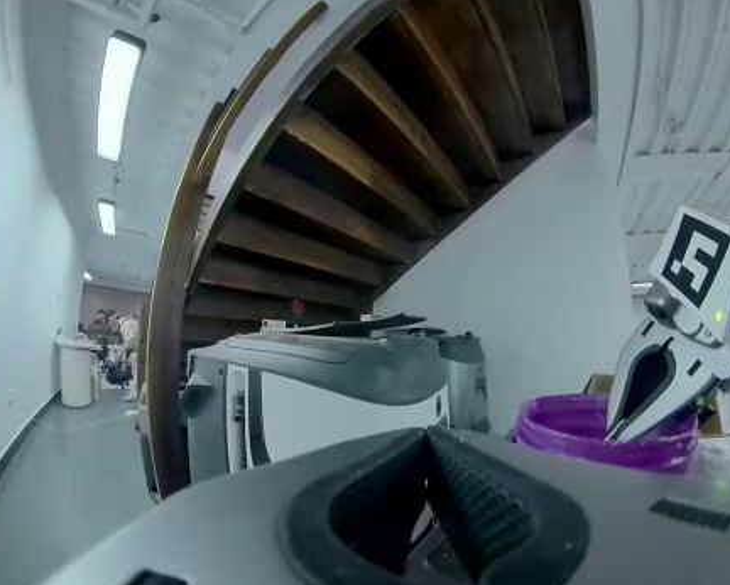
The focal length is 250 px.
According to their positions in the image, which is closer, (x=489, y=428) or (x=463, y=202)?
(x=489, y=428)

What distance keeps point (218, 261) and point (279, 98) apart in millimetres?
803

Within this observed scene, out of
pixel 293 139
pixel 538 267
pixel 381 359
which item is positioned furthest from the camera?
pixel 538 267

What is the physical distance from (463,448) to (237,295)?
1.62m

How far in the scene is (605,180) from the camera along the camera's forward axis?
1.01 metres

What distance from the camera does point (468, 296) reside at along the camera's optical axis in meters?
1.46

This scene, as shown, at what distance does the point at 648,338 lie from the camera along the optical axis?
130mm

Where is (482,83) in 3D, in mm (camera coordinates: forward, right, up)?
(892, 479, 959)

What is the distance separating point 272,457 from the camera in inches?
16.70

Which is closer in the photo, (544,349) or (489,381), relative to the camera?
(544,349)

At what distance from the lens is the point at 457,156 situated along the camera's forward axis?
1.25 m

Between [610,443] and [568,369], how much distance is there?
1.33 m

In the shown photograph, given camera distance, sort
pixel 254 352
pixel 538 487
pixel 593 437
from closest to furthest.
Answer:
pixel 538 487, pixel 593 437, pixel 254 352

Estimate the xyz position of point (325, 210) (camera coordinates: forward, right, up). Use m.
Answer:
(1.218, -0.196, 0.392)

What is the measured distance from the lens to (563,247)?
112.9cm

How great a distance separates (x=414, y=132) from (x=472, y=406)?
4.110 ft

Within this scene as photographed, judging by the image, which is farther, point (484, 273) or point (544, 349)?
point (484, 273)

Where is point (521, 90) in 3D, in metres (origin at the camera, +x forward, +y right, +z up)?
(0.986, 0.763, 1.095)

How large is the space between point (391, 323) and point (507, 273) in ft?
3.42

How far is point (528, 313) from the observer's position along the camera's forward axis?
1.21 metres

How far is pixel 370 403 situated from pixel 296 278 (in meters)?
1.30

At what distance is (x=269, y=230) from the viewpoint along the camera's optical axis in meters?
1.23

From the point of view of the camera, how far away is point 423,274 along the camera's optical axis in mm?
1706
